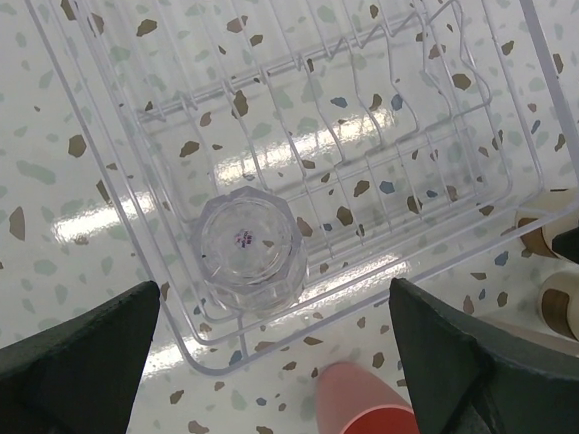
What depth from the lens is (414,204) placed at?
0.377 m

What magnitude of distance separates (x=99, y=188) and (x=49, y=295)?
9.9 cm

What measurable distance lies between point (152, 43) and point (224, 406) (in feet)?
1.075

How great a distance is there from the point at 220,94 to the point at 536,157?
322 mm

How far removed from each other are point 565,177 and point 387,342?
0.844 feet

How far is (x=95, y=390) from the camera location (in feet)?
0.322

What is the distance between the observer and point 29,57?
31.9 centimetres

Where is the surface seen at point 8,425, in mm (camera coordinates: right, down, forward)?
(-49, 37, 69)

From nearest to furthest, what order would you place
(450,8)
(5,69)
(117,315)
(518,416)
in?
(518,416) < (117,315) < (5,69) < (450,8)

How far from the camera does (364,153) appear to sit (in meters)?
0.367

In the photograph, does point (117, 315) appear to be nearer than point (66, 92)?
Yes

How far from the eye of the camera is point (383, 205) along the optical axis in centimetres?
37.0

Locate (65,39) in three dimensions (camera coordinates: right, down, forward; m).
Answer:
(-0.184, -0.146, 0.321)

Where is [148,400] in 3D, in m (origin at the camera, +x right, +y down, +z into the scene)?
(-0.125, 0.163, 0.345)

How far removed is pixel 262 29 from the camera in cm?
34.7

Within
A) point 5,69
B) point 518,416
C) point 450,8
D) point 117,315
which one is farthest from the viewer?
point 450,8

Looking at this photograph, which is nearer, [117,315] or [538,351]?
[538,351]

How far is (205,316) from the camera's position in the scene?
34.6 cm

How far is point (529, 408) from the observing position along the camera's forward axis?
0.062 metres

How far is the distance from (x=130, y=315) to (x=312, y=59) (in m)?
0.301

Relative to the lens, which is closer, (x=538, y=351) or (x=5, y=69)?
(x=538, y=351)

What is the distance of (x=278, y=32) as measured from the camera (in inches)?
13.77

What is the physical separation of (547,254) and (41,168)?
18.33 inches
